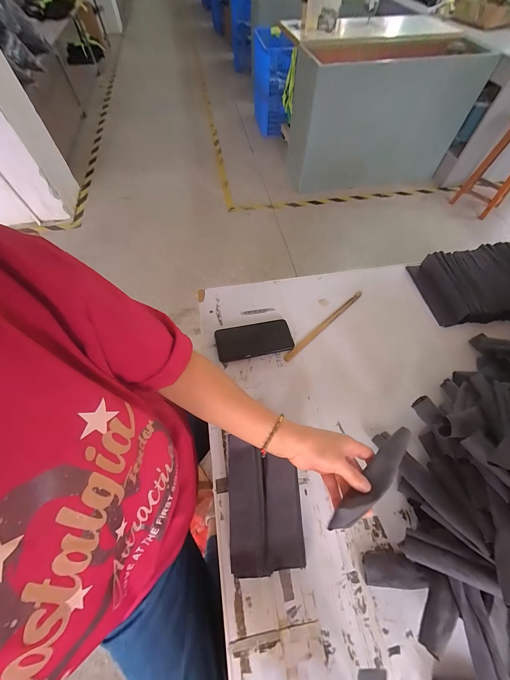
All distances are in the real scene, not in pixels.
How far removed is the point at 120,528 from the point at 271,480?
8.59 inches

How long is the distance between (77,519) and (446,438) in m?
0.479

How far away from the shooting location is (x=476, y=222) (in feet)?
6.974

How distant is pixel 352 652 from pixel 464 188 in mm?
2756

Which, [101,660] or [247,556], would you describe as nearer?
[247,556]

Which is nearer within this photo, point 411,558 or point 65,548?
point 65,548

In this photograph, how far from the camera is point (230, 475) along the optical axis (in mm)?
420

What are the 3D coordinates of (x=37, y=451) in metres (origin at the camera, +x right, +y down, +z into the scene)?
(-0.165, 0.085, 0.194)

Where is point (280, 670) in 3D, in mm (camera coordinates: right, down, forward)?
(33, 433, 336)

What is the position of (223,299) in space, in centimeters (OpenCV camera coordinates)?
(-7.9, -10.0, 63.0)

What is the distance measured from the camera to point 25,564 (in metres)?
0.185

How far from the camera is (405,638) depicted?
350mm

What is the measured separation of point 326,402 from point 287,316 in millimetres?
212

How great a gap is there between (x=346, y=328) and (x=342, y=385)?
0.144 metres

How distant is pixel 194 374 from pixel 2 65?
211.9cm

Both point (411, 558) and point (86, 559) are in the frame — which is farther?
point (411, 558)

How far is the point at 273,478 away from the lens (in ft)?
1.319

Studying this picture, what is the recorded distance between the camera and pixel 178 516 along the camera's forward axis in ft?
1.172

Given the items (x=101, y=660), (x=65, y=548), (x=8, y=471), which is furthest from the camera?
(x=101, y=660)

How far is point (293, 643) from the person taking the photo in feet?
1.145

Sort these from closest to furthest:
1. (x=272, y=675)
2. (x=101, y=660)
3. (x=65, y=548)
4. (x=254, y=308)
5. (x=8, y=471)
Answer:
(x=8, y=471)
(x=65, y=548)
(x=272, y=675)
(x=254, y=308)
(x=101, y=660)

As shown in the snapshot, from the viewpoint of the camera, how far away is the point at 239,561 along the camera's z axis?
0.363 metres

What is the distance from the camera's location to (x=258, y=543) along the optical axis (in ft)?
1.206
